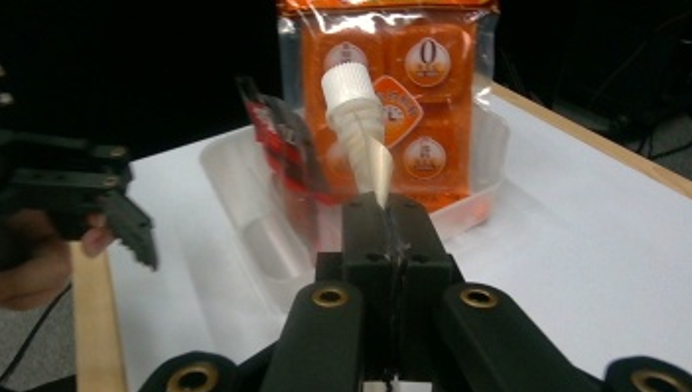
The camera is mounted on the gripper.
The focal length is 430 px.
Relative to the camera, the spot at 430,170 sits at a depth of 38.1 cm.
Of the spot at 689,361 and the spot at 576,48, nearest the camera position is the spot at 689,361.
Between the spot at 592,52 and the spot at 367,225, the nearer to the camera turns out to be the spot at 367,225.
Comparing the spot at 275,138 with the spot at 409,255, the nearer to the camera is the spot at 409,255.
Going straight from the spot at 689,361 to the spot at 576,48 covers 137.8 cm.
